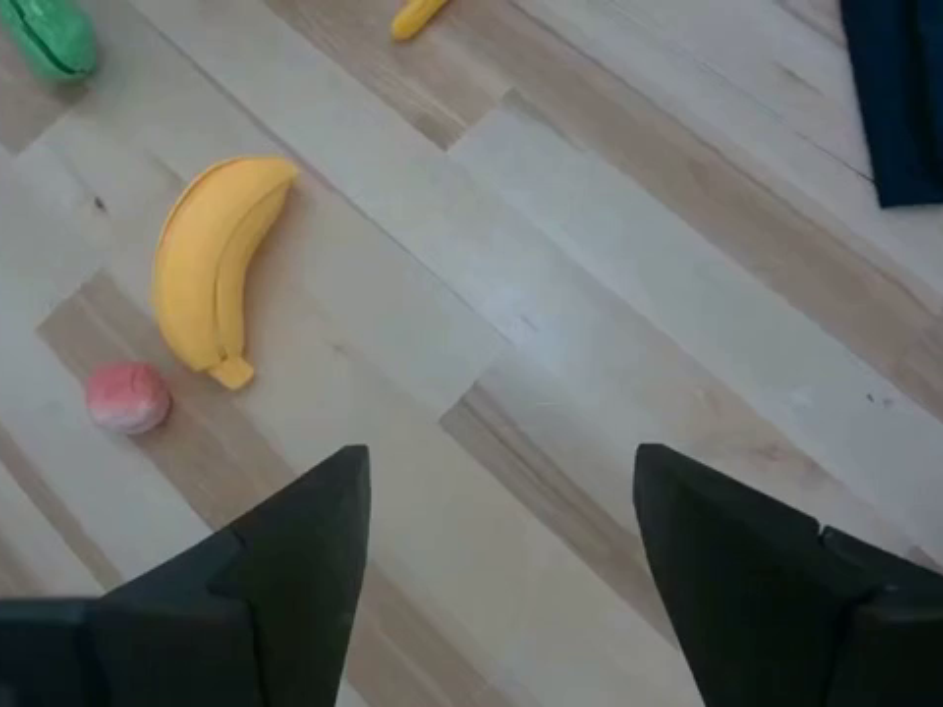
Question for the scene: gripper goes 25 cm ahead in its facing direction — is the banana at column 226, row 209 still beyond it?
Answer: no
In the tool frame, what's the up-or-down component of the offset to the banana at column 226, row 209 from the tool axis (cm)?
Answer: 2.3 cm up
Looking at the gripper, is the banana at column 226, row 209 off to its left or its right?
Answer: left
